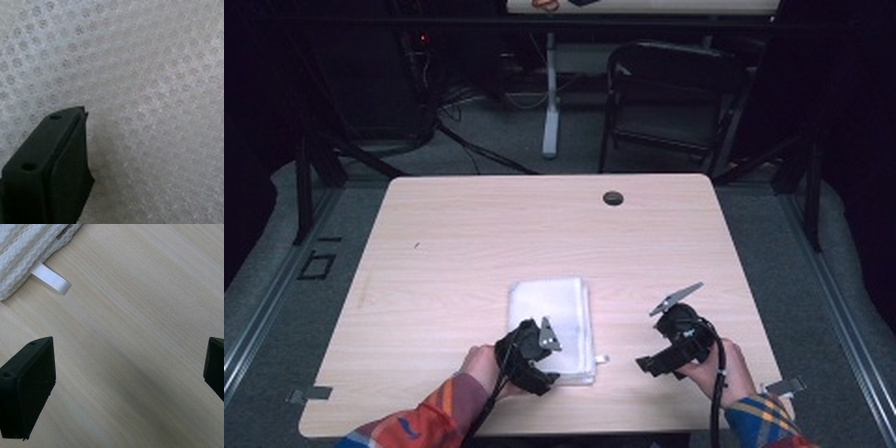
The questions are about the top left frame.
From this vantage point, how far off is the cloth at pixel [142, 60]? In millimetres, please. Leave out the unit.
105

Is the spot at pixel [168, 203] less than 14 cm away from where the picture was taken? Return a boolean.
True

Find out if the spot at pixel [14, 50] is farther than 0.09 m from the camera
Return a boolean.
True

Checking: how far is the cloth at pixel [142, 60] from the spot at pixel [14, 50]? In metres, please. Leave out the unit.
0.041

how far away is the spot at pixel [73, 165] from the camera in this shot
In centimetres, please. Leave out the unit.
8.7

